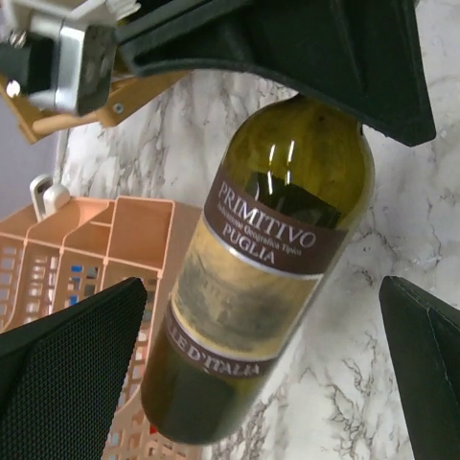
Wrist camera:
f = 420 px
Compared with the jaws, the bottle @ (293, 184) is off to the right.
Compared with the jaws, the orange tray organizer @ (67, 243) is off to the left.
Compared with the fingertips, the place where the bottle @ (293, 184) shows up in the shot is higher.
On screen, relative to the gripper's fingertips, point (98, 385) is lower.
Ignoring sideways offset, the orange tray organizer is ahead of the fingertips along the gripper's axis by 20 cm.
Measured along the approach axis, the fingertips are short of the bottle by 5 cm.
